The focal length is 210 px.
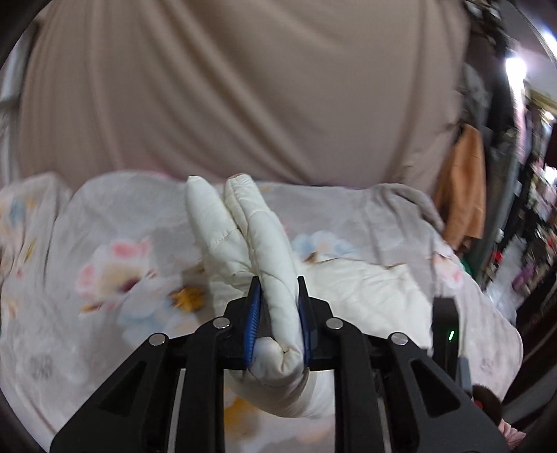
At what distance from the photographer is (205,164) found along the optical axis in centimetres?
59.8

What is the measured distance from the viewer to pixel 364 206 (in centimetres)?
68.8

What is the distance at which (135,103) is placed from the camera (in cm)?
40.3

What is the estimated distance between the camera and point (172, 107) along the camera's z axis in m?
0.444

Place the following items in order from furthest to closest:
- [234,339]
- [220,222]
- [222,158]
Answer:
1. [222,158]
2. [220,222]
3. [234,339]

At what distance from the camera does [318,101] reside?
52.0 cm

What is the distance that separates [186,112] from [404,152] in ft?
2.470

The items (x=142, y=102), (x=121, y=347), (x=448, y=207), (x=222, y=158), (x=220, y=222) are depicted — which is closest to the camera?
(x=220, y=222)

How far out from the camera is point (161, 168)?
1.868 feet

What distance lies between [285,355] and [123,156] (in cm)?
68.7

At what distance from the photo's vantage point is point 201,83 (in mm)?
416

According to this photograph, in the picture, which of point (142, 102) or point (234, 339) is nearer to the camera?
point (234, 339)

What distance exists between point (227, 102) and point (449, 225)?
93.5 cm

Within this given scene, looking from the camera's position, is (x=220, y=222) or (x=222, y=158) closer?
(x=220, y=222)

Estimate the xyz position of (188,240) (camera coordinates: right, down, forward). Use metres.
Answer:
(-0.203, 0.030, 0.462)

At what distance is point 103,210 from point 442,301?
0.679 m

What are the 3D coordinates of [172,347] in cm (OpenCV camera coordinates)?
(-4.1, 4.6, 6.6)

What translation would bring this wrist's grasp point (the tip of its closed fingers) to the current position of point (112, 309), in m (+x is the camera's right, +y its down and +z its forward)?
(-0.298, 0.112, 0.151)

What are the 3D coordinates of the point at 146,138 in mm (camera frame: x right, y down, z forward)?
(-370, -253, 486)

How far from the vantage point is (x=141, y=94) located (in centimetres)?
38.9

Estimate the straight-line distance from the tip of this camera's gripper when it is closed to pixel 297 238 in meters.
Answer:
0.404

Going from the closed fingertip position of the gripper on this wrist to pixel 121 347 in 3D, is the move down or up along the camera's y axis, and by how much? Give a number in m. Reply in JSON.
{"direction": "down", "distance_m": 0.156}

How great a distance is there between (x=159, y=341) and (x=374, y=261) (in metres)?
0.551

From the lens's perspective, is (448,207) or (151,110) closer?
(151,110)

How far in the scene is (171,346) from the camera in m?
0.066

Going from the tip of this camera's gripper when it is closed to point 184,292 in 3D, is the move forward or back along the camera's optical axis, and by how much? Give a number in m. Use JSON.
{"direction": "forward", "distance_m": 0.225}

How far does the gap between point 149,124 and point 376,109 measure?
0.687 metres
